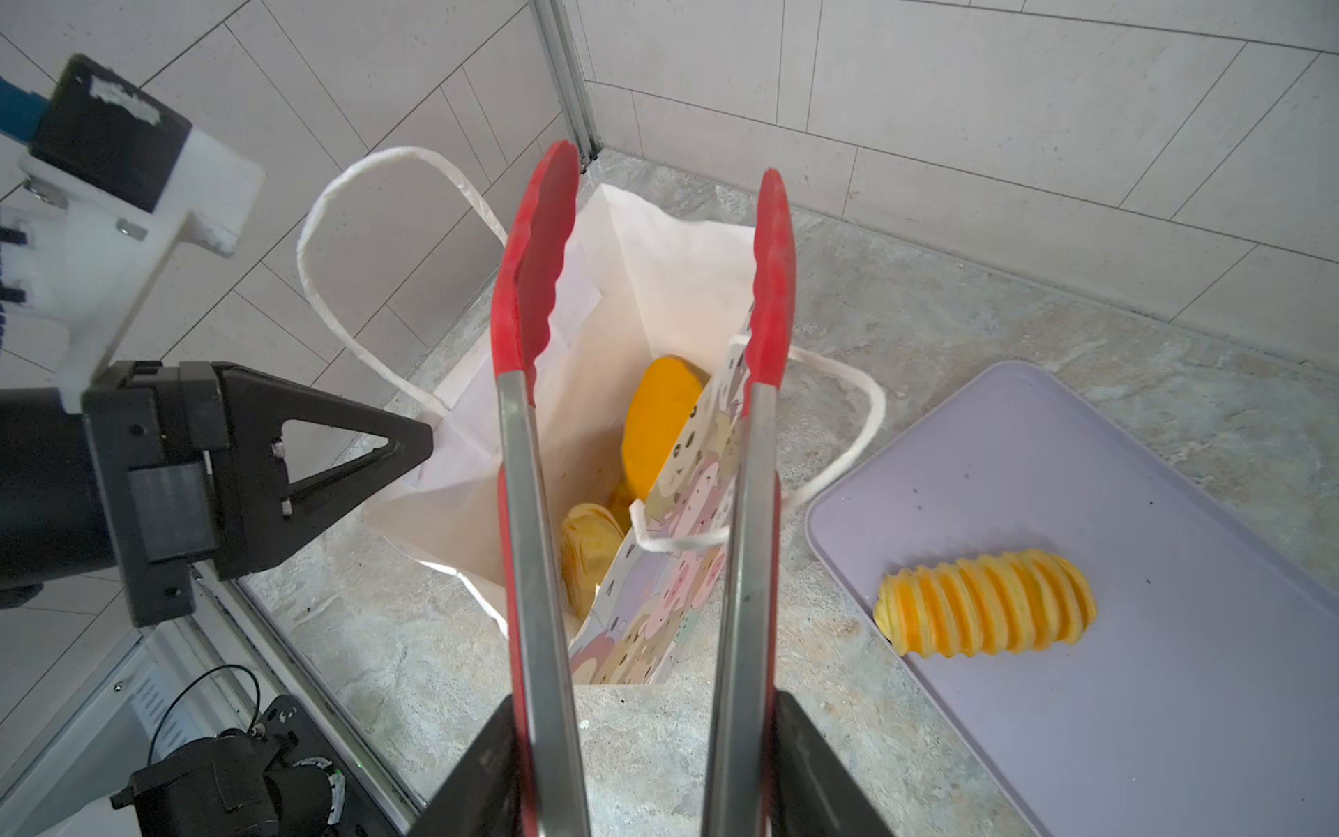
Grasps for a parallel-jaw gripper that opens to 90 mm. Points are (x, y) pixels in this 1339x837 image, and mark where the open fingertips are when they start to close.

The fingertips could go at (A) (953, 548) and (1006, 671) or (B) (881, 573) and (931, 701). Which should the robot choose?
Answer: A

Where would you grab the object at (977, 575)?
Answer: [[946, 550], [997, 671]]

